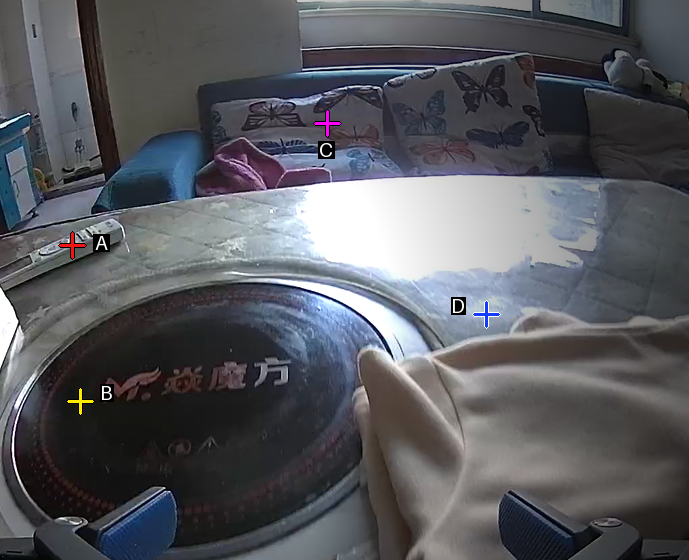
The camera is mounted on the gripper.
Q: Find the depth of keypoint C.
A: Seen from the camera, keypoint C lies at a depth of 67.8 inches.
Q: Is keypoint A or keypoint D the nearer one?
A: From the camera's viewpoint, the closer of keypoint A and keypoint D is keypoint D.
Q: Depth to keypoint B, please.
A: From the lens, keypoint B is about 10.3 inches away.
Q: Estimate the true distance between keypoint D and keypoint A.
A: From keypoint D to keypoint A it is 14.8 inches.
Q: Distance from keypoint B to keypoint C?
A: The segment joining keypoint C and keypoint B has a length of 62.7 inches.
